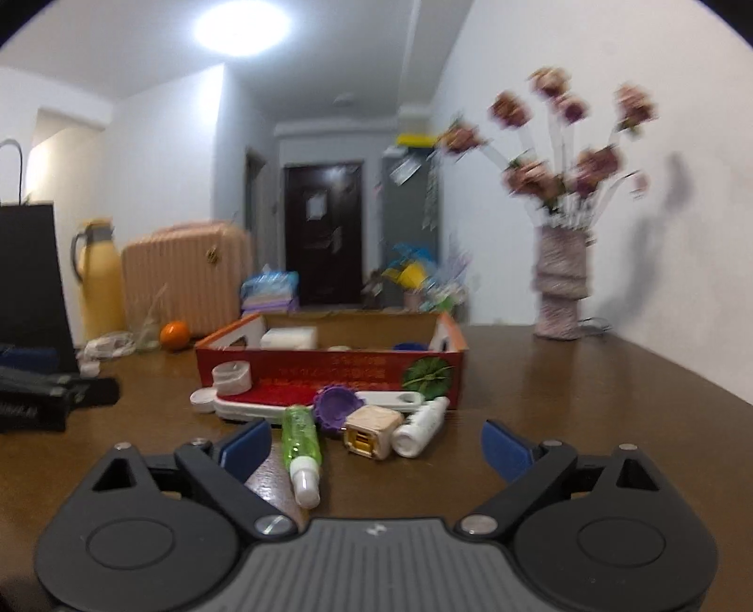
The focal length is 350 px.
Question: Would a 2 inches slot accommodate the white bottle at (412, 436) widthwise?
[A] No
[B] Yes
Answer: B

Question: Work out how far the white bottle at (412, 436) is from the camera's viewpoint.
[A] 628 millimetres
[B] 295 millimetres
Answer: B

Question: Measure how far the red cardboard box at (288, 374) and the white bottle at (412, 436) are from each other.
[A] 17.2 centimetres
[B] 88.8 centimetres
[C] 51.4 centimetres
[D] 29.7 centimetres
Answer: A

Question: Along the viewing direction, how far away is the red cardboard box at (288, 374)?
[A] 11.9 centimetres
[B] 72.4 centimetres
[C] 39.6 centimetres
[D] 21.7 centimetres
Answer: C

